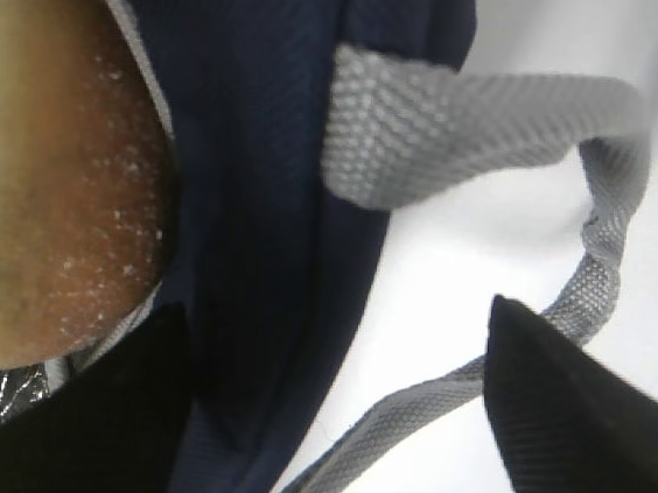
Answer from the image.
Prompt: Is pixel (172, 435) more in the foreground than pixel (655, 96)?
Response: Yes

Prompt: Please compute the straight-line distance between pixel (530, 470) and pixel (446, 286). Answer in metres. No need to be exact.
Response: 0.16 metres

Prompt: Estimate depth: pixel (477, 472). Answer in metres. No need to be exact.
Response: 0.28 metres

